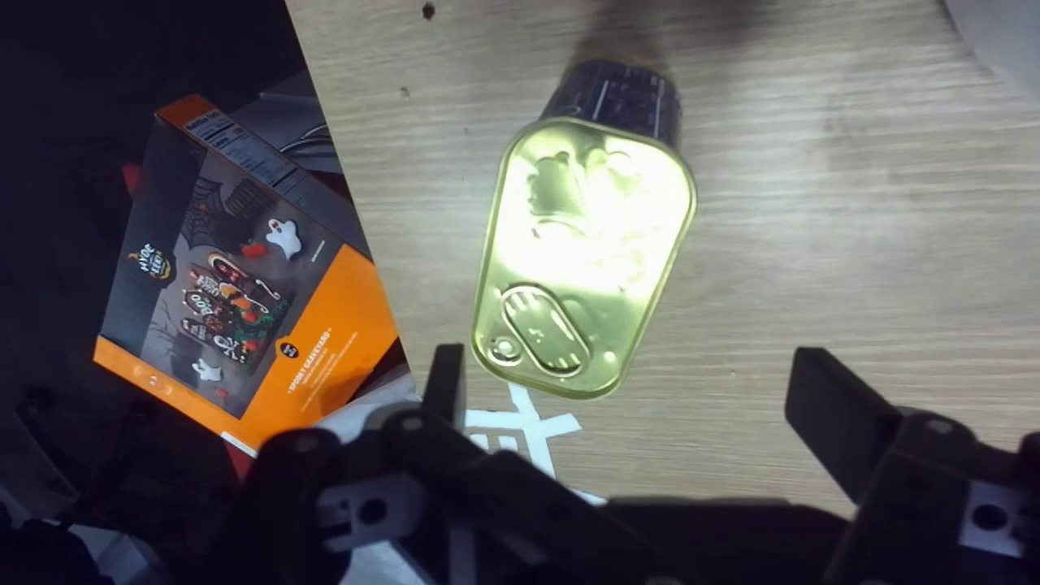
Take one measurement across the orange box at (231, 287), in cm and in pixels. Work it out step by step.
Actual size: about 23.9 cm
Edges: (131, 217), (364, 380)
Size in pixels = sqrt((364 - 131)^2 + (380 - 217)^2) = 284 px
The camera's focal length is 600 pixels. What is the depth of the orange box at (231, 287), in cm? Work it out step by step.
Distance from the camera = focal length * actual size / size in pixels = 600 * 23.9 / 284 = 50.5 cm
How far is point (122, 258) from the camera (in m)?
0.539
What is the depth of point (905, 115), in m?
0.202
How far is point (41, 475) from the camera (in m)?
1.889
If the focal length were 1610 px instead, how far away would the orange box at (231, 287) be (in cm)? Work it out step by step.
Distance from the camera = focal length * actual size / size in pixels = 1610 * 23.9 / 284 = 135.5 cm
